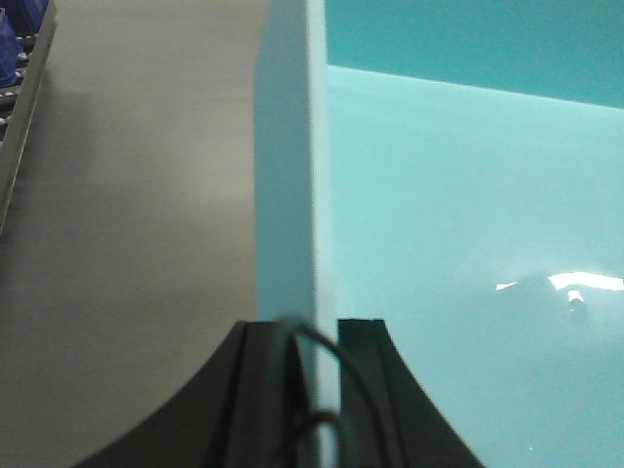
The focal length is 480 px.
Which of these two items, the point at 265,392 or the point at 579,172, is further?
the point at 579,172

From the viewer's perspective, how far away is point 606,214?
0.800ft

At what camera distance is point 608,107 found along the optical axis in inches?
10.33

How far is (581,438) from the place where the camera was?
0.202 meters

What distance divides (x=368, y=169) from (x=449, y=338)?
3.19 inches

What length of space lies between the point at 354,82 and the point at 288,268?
13.4 centimetres

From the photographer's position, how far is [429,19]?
0.681ft

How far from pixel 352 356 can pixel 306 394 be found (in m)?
0.011

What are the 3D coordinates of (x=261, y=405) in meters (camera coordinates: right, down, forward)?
(-0.006, 0.032, 0.081)

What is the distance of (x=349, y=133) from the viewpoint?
0.739ft

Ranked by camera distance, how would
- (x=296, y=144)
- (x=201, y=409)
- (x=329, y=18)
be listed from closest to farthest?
1. (x=201, y=409)
2. (x=296, y=144)
3. (x=329, y=18)

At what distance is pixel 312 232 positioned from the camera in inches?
4.04

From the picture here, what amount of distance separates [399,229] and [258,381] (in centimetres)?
13.7

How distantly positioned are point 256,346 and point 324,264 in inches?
0.83

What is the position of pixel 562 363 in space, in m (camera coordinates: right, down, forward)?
(0.114, 0.065, 0.211)

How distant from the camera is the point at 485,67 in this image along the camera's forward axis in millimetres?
231

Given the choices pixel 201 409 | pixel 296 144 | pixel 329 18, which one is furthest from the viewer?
pixel 329 18

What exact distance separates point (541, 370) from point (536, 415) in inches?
0.74

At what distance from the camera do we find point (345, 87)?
23.2 centimetres

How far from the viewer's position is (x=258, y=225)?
20.2cm

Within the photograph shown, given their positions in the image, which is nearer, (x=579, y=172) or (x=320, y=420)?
(x=320, y=420)

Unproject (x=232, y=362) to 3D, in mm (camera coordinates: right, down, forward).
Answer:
(-13, 28, 91)
